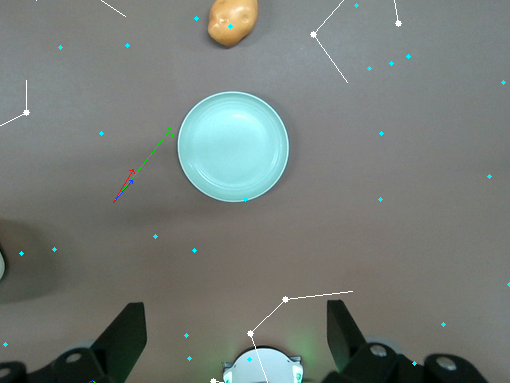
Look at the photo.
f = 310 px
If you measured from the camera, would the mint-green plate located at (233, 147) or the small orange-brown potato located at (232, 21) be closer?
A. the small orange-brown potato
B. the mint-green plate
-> A
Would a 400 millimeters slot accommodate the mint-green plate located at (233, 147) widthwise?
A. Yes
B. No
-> A
